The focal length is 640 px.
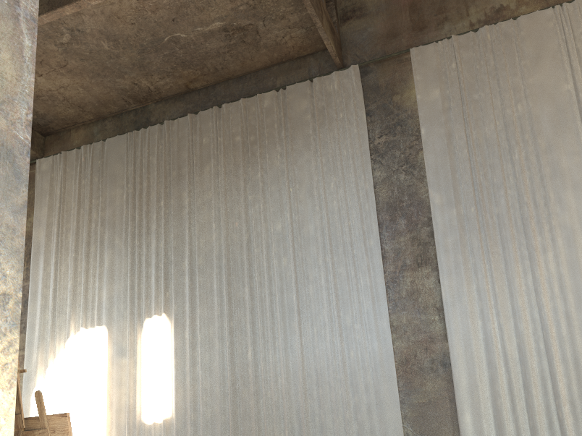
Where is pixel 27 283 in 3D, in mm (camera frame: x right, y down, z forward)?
(-5793, 1447, 13879)

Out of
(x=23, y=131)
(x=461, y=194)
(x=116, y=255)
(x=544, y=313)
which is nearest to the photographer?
(x=23, y=131)

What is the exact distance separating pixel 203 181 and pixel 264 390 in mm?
4478

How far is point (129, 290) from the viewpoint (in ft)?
41.2

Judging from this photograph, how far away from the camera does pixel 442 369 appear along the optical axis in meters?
10.1

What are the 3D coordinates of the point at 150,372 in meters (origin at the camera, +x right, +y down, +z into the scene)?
(-2.68, 2.93, 11.81)

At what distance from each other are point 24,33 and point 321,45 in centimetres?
977

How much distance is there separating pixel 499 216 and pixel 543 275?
4.00 ft

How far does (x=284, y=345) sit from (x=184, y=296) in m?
2.36

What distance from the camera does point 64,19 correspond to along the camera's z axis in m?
11.9

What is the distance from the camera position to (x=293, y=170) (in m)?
12.2

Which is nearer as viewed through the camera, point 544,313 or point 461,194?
point 544,313

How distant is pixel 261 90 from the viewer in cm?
1339

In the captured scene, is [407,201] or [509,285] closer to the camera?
[509,285]

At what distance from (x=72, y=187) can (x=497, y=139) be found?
893cm

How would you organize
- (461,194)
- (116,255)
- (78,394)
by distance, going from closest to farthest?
(461,194), (78,394), (116,255)

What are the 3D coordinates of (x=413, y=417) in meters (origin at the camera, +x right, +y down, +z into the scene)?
(1.97, 3.19, 9.92)

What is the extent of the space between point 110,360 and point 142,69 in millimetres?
5893

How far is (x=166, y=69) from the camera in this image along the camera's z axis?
43.7ft

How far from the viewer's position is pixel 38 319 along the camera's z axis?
13.2m

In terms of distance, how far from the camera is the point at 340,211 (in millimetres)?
11543

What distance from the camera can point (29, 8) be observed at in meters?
3.86

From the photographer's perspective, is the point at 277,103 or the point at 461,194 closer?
the point at 461,194
